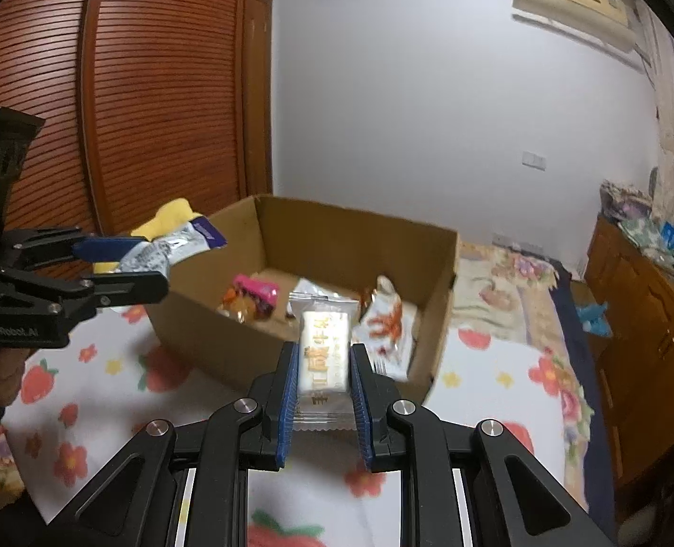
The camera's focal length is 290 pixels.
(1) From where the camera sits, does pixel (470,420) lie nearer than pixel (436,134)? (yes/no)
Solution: yes
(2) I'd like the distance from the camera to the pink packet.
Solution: approx. 36.6 centimeters
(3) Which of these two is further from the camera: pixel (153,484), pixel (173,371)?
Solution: pixel (173,371)
